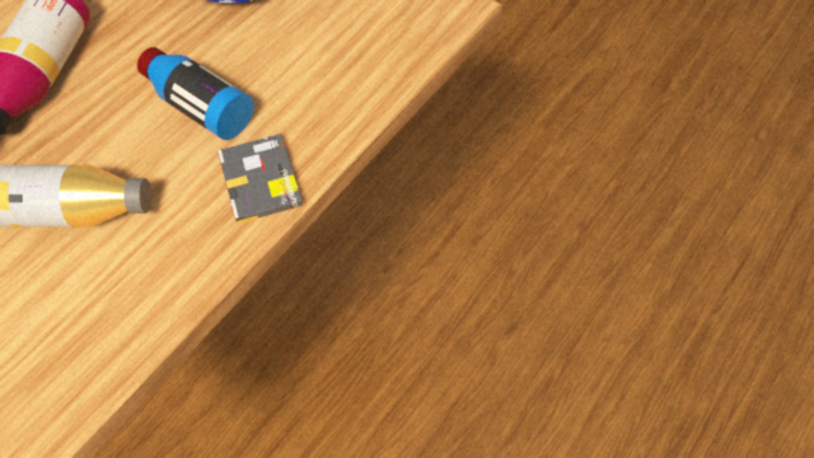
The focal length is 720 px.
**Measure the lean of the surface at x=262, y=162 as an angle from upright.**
About 90 deg

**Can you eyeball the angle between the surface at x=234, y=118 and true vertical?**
About 0 deg

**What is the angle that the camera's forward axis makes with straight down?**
About 29 deg

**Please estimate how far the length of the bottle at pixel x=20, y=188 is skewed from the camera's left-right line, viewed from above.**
About 0 deg

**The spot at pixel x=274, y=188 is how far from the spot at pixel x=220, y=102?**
About 3.5 in

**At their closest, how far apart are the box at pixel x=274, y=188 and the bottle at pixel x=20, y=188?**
About 2.4 in

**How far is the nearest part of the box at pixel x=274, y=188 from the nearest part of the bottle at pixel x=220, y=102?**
About 0.3 in

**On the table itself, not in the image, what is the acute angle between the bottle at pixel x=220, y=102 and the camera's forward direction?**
About 53 deg

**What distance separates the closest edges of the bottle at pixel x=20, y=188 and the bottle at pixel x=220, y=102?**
About 2.8 in

